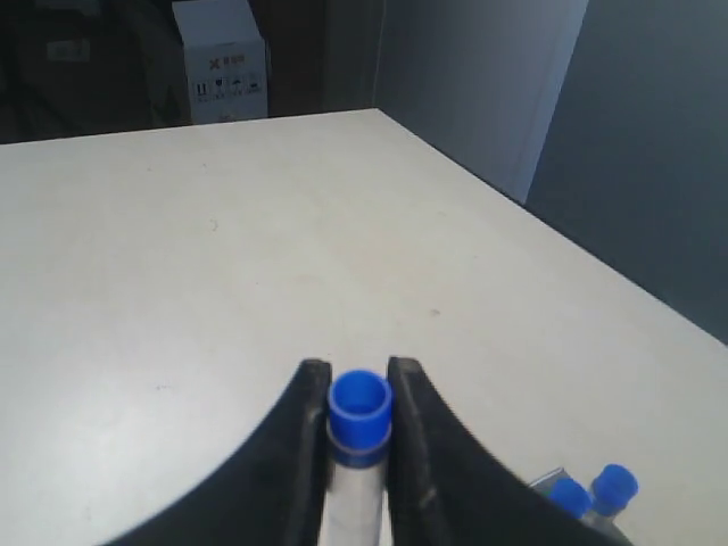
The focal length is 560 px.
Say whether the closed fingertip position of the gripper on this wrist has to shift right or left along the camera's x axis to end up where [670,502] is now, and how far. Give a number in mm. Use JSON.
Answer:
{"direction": "right", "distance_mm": 176}

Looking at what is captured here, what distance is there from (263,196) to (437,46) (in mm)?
775

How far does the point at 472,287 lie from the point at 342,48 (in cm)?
122.6

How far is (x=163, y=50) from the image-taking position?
4.476 ft

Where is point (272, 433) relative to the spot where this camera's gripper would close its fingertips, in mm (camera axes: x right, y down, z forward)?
(-13, -4, -35)

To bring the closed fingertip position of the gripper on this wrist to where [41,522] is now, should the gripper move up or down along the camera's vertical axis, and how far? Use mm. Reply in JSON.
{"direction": "down", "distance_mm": 101}

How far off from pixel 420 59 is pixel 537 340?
3.148 feet

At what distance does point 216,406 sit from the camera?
0.342 metres

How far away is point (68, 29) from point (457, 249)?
4.533 feet

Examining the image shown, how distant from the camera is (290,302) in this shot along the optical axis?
42.9 centimetres

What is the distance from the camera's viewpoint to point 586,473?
0.332 m

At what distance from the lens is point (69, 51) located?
4.652 ft

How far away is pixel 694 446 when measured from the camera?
358 mm

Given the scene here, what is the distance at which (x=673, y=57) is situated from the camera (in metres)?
0.729

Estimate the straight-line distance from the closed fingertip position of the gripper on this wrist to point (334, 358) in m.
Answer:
0.269

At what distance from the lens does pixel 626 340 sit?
0.436m

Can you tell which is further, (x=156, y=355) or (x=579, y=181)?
(x=579, y=181)

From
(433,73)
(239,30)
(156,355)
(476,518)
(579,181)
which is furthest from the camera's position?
(239,30)

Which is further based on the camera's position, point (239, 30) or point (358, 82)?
point (358, 82)

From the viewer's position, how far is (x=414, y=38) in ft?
4.108

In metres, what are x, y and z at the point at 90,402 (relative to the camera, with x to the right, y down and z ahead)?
(-0.161, 0.091, 0.335)

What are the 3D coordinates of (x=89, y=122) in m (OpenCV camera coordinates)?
(-0.736, -0.341, 1.524)

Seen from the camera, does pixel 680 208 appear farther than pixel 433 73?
No

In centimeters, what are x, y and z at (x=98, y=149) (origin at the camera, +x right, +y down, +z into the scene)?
(-28.0, -10.5, 60.0)

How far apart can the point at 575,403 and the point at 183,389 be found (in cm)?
25.5

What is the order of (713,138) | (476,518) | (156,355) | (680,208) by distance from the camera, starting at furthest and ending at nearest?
1. (680,208)
2. (713,138)
3. (156,355)
4. (476,518)

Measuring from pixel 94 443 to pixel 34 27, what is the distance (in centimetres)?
146.0
